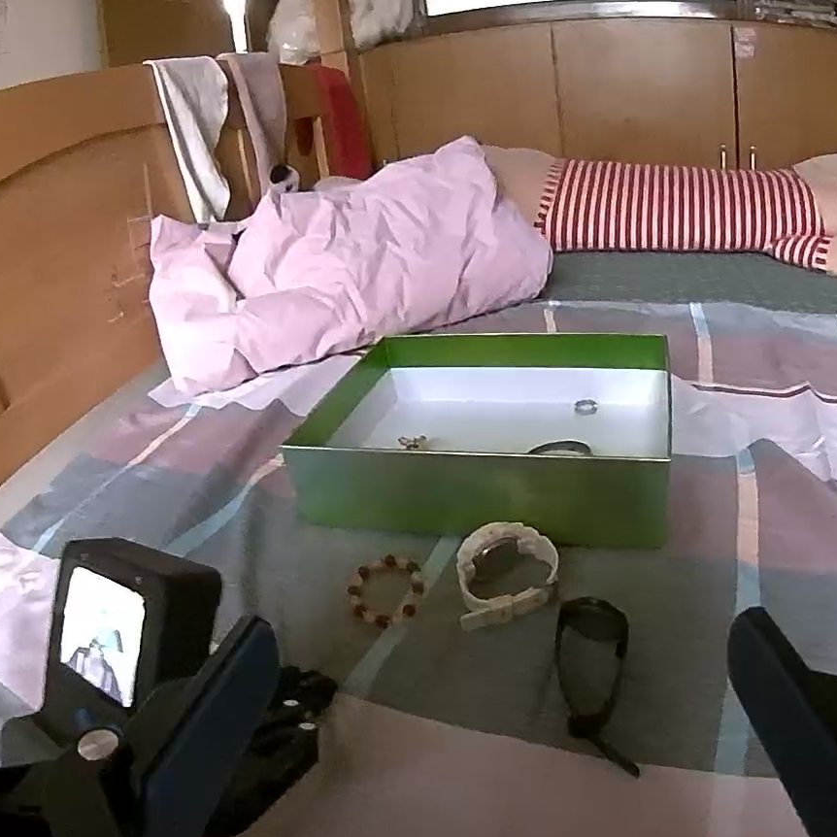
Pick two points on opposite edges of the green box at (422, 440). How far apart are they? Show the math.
Real size: about 30.9 cm
Opposite edges: (286, 440), (670, 440)
Size in the image = 670 - 286 = 384 px
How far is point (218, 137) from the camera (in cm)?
78.5
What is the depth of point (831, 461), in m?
0.443
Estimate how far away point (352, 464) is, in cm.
40.3
